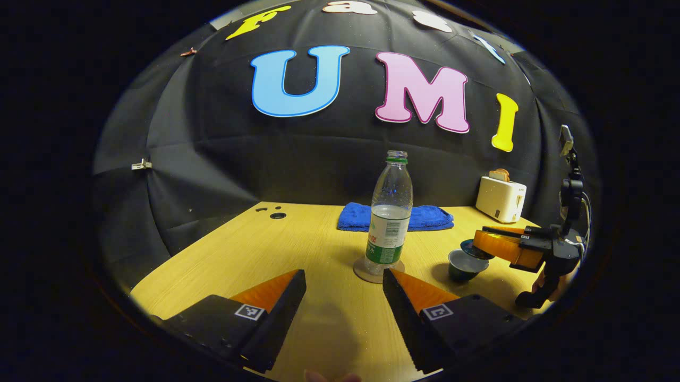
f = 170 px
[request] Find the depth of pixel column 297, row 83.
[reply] Roughly 0.406 meters from the viewpoint.
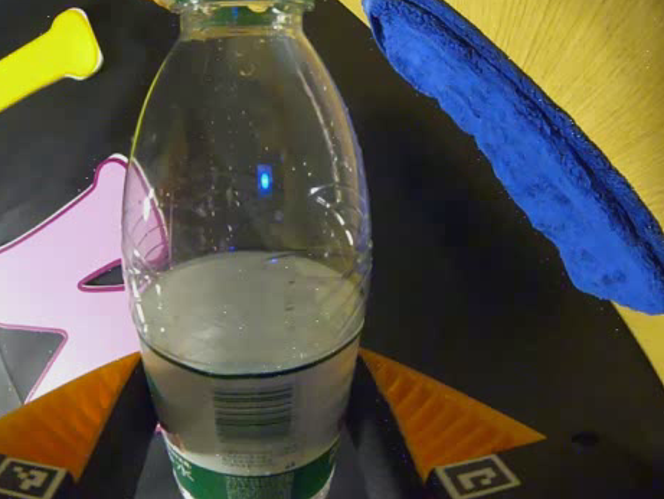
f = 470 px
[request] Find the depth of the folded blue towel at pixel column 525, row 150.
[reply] Roughly 0.335 meters from the viewpoint.
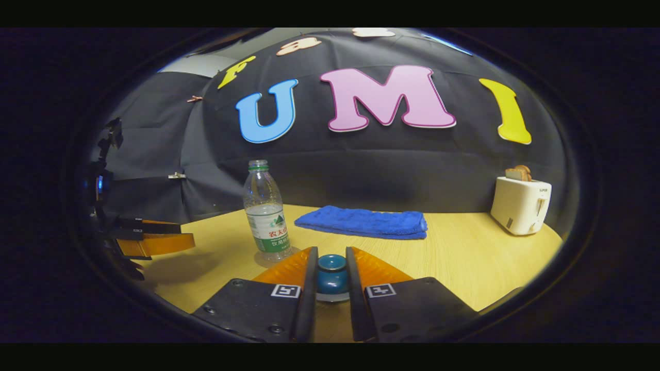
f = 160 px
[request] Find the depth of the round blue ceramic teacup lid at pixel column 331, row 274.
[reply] Roughly 0.114 meters from the viewpoint.
